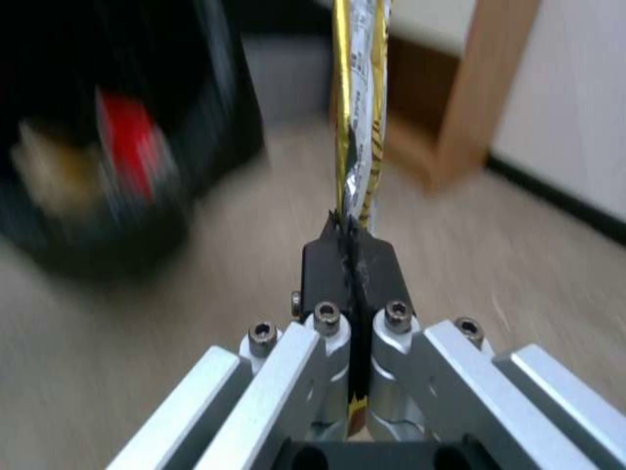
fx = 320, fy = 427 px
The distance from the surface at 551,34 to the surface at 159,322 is 40.2 inches.
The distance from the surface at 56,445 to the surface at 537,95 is 44.3 inches.
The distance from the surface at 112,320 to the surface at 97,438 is 5.7 inches.
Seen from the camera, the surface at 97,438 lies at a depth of 14.0 inches.
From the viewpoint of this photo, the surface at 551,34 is 31.7 inches away.
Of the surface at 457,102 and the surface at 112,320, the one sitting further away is the surface at 457,102.
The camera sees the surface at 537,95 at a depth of 33.8 inches.
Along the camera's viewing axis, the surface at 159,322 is 18.7 inches out.
